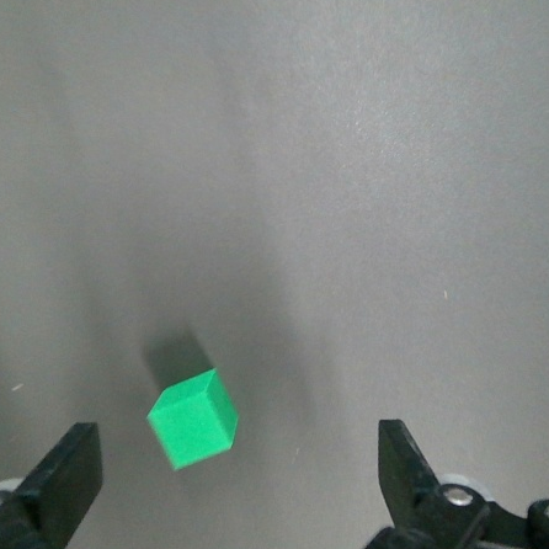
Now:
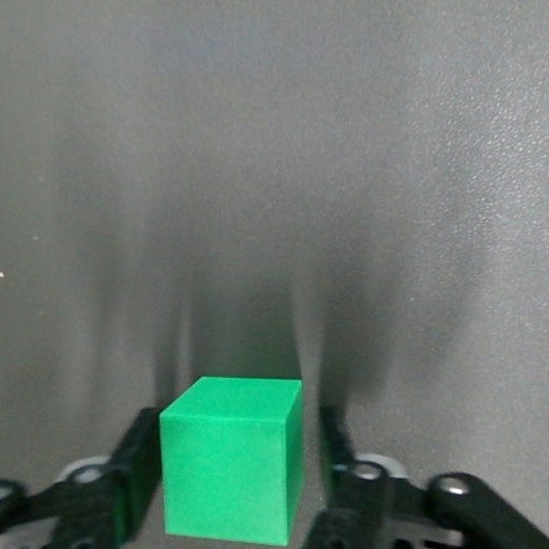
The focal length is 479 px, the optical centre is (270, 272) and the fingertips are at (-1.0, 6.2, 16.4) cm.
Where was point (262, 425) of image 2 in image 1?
[196, 398]
